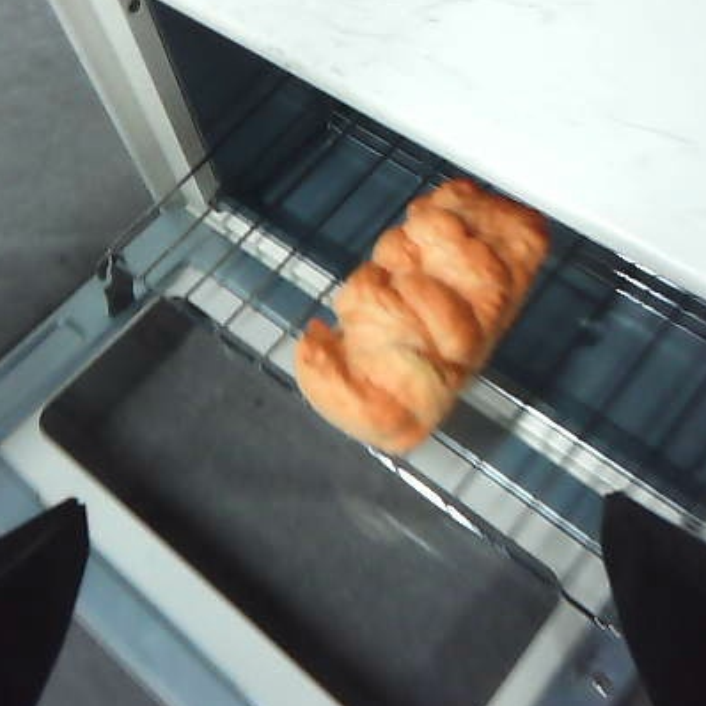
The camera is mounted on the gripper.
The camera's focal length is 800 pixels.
How far off is the bread seen at (423,313) from whoever took this picture, in cm? A rough figure will do. Leave out the unit.
Answer: 26
